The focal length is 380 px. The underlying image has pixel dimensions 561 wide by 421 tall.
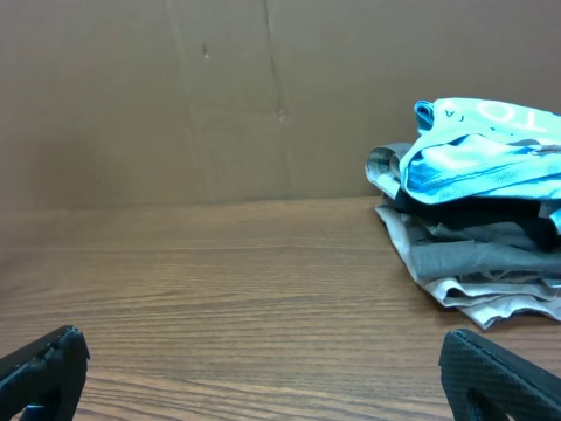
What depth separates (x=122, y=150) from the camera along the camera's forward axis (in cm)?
66.2

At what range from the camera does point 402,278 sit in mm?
423

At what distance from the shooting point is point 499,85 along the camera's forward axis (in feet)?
1.775

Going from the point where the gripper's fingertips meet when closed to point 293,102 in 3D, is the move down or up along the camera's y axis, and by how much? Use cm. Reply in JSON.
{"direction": "up", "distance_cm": 20.1}

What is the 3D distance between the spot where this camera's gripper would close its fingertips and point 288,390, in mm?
240

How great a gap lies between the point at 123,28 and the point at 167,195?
0.283m

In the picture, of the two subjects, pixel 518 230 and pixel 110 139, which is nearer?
pixel 518 230

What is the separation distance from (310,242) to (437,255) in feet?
0.633

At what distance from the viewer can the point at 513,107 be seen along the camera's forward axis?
43.0cm

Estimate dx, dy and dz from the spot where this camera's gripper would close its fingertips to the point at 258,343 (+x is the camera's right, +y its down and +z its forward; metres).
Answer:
(-0.016, 0.091, 0.263)

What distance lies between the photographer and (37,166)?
0.704 metres

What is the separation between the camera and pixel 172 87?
1.959 feet

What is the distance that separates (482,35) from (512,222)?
30.3 centimetres

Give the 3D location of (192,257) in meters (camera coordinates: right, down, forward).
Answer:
(-0.121, 0.065, 0.514)

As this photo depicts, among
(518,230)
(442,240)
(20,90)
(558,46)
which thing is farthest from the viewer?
(20,90)

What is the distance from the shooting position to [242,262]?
1.602ft

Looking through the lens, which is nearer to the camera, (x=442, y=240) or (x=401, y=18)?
(x=442, y=240)

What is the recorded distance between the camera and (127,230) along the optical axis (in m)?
0.612

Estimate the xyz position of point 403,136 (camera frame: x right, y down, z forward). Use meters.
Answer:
(0.188, -0.114, 0.589)

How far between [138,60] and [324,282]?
446 mm

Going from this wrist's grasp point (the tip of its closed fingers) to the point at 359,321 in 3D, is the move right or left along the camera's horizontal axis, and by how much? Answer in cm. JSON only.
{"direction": "right", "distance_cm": 8.1}

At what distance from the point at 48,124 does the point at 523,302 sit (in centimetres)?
74.5

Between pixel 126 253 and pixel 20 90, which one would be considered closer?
pixel 126 253

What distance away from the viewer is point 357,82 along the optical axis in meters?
0.563

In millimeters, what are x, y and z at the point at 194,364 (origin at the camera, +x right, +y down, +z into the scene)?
(-78, 140, 341)

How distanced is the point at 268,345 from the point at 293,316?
1.76 inches

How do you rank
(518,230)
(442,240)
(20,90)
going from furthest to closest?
(20,90)
(442,240)
(518,230)
